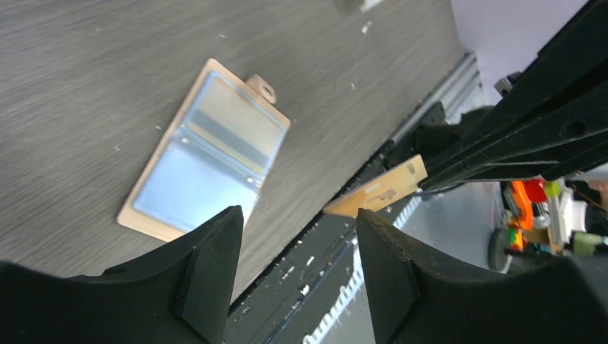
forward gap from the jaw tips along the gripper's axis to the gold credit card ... 2.6 cm.
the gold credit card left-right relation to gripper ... Right.
